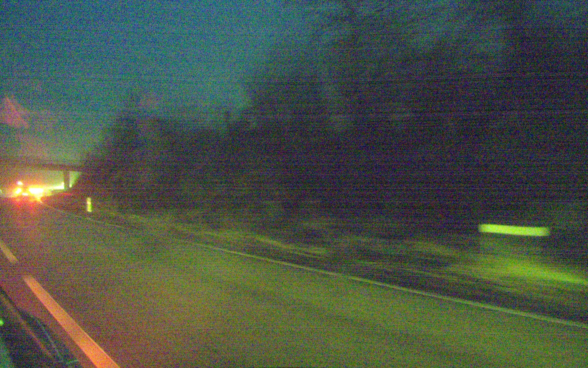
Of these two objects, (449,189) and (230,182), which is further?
(230,182)

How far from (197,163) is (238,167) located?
481cm

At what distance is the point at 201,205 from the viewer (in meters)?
16.6

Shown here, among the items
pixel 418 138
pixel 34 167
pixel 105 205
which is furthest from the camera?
pixel 34 167

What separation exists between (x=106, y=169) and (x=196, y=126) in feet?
62.1

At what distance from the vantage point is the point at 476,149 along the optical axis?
28.6ft

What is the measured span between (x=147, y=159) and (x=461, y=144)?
2238 cm

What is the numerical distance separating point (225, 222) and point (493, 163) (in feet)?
34.5

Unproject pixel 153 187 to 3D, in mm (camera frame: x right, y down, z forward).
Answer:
(-10952, 323, 24710)

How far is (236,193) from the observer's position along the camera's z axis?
16615 millimetres

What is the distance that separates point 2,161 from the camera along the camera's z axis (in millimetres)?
50505

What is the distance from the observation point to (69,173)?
61363 millimetres

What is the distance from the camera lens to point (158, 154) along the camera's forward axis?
72.2 ft

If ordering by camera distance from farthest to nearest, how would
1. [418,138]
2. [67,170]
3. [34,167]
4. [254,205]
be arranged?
[67,170] > [34,167] > [254,205] > [418,138]

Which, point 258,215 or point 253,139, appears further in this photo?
point 253,139

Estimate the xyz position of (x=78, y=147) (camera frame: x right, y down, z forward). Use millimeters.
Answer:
(-29833, -4921, 43224)

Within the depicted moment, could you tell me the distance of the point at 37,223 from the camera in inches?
583

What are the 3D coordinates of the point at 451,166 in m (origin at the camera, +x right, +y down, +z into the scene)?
(4.65, -0.47, 8.79)

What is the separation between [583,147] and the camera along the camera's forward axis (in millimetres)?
7551

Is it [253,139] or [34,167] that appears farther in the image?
[34,167]

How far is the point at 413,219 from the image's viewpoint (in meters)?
9.22

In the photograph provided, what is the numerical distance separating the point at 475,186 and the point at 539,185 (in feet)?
7.37

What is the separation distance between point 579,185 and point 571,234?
1.06 meters
